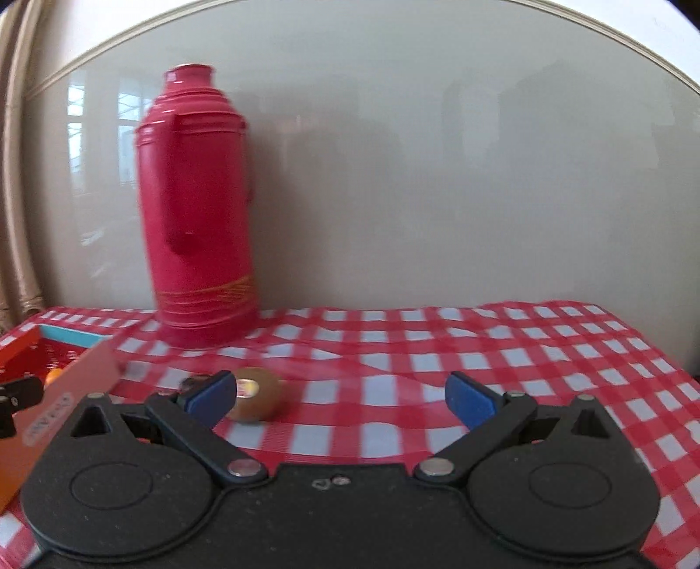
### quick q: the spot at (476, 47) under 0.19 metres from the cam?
no

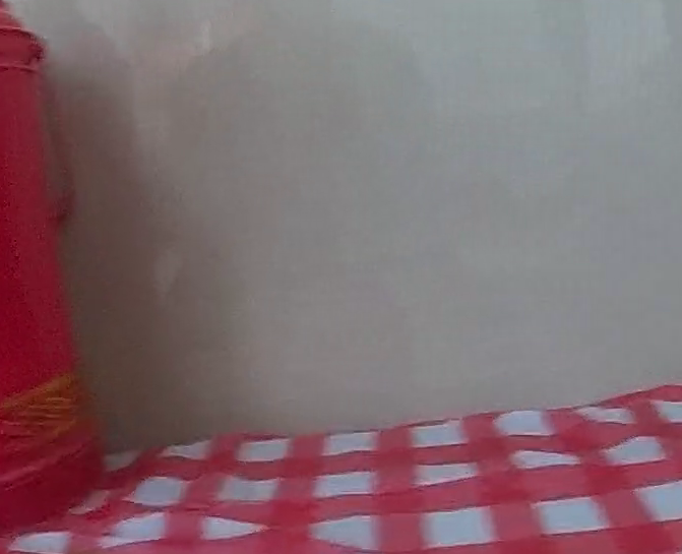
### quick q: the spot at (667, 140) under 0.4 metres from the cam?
no

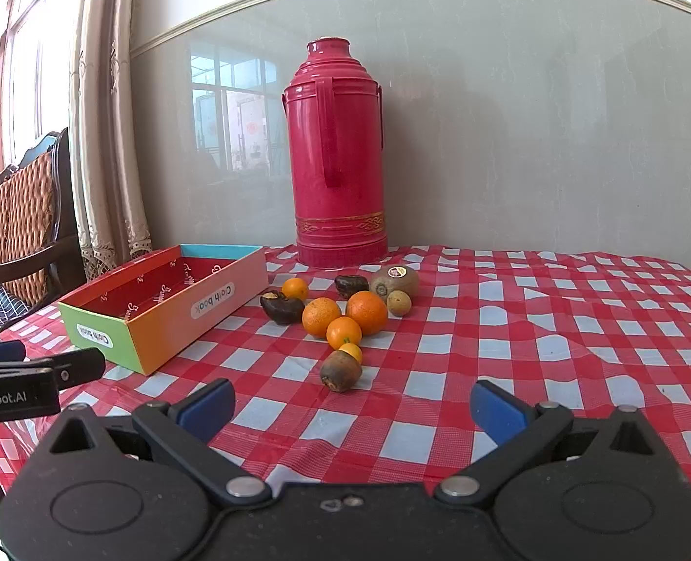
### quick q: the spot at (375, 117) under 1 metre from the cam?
yes

